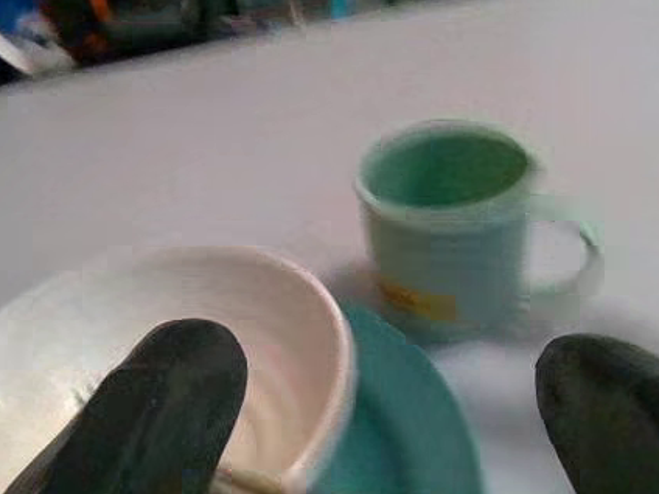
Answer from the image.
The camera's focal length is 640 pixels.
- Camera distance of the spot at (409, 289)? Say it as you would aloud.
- Twenty-nine centimetres.
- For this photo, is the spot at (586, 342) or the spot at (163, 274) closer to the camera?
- The spot at (586, 342).
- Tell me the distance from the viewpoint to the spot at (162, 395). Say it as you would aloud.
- Seven centimetres.
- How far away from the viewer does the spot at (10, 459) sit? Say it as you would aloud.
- Twenty-three centimetres.
